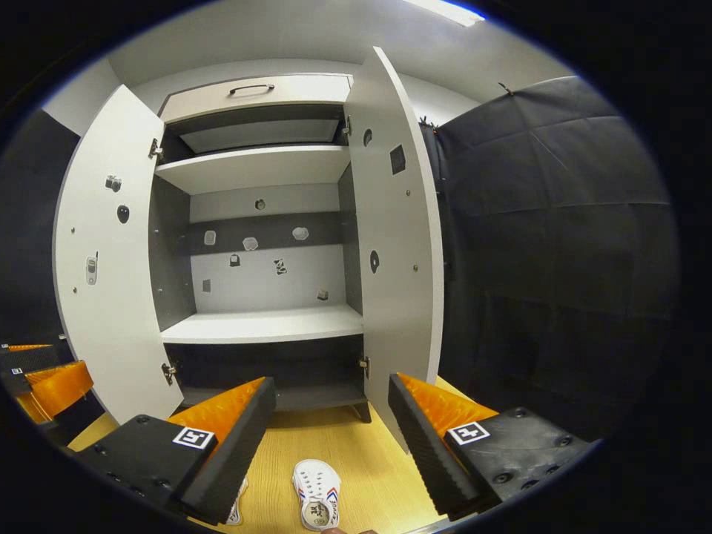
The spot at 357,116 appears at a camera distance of 39.5 centimetres.
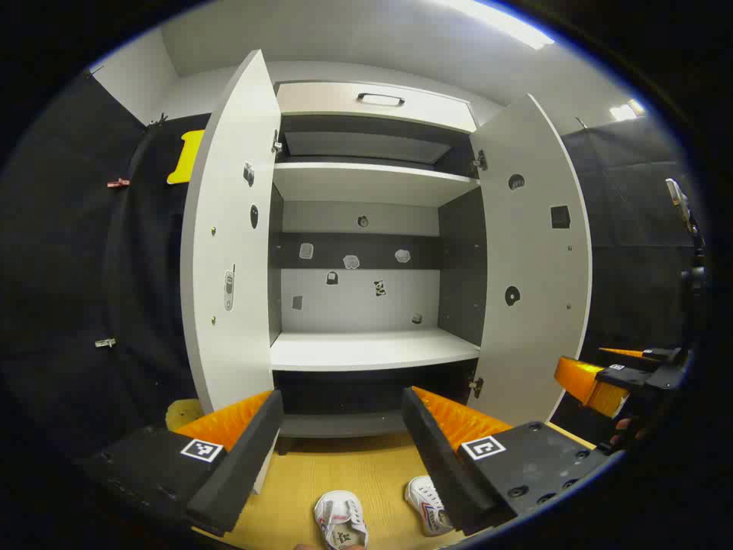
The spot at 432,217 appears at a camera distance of 73.7 centimetres.
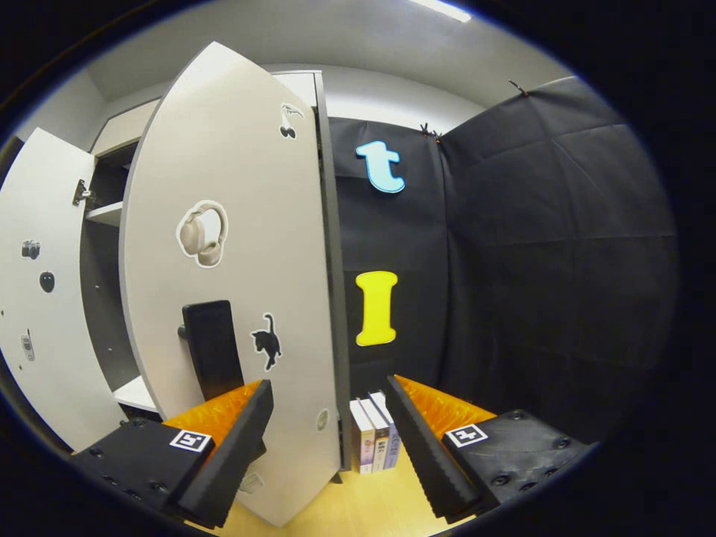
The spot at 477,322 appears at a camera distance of 84.3 centimetres.
